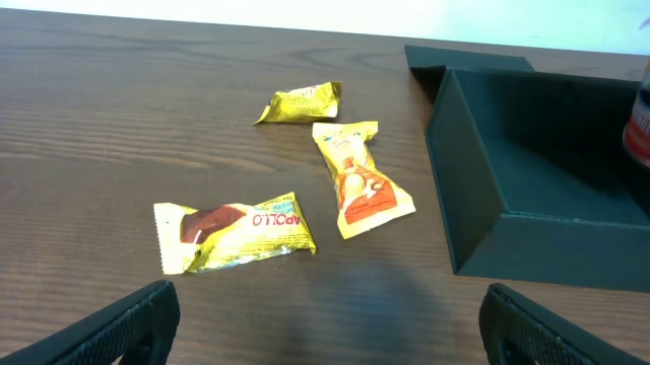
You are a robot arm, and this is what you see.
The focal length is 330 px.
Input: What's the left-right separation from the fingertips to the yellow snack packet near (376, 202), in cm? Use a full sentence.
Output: To line the gripper up with the yellow snack packet near (376, 202), it needs to move 4.1 centimeters to the right.
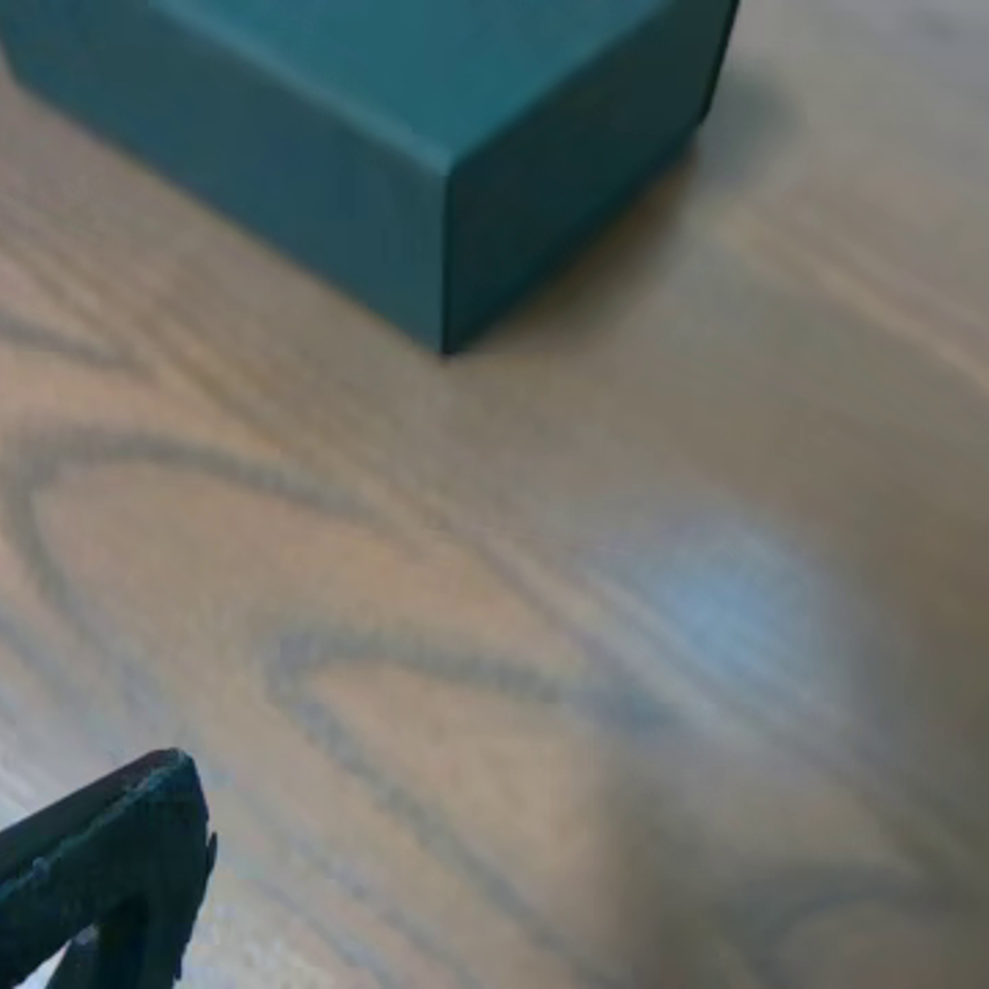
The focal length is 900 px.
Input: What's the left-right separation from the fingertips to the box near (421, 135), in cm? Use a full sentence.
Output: To line the gripper up with the box near (421, 135), it needs to move 5.5 centimeters to the left.
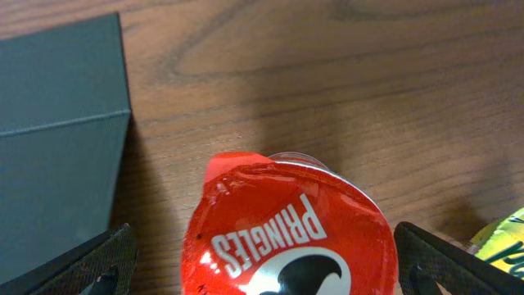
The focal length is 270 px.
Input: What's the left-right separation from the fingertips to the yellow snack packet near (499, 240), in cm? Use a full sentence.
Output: To line the gripper up with the yellow snack packet near (499, 240), it needs to move 12.4 centimeters to the right.
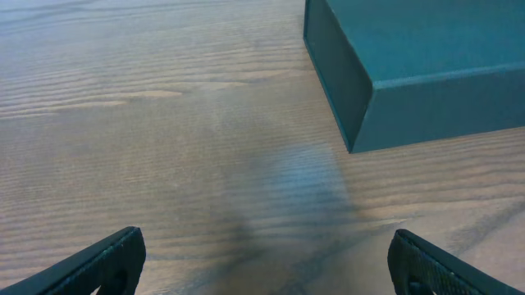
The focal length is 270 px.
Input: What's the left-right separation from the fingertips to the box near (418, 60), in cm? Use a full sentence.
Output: To line the gripper up with the box near (418, 60), it needs to move 10.8 centimeters to the right.
